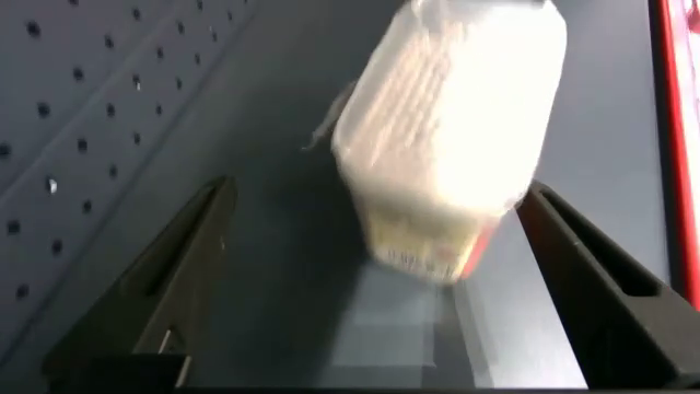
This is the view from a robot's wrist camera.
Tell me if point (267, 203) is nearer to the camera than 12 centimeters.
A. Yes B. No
B
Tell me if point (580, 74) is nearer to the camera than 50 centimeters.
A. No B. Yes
B
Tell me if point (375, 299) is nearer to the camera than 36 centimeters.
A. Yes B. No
A
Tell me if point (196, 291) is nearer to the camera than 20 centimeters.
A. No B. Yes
B
